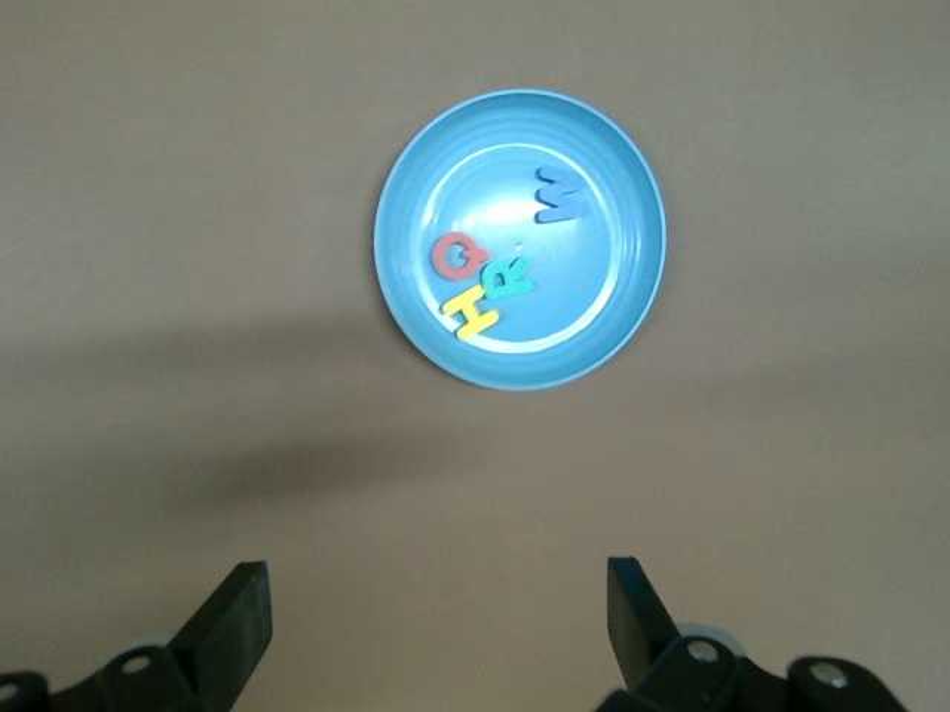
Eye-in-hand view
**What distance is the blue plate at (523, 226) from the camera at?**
397mm

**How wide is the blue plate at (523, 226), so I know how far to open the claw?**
195mm

